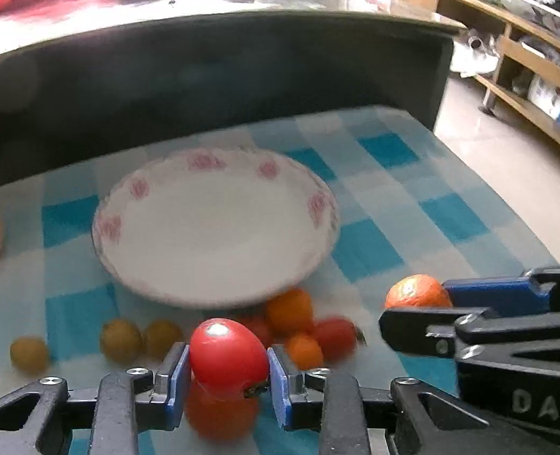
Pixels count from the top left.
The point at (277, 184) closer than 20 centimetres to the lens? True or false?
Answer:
False.
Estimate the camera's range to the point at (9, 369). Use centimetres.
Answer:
The point at (9, 369) sits about 20.1 centimetres away.
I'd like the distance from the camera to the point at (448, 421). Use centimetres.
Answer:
Somewhere near 8.0 centimetres.
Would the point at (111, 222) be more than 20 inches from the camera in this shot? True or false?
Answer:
False.
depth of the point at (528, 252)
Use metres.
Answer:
Estimated at 0.325 metres.
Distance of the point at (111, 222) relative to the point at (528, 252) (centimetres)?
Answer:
Looks like 36.4 centimetres.
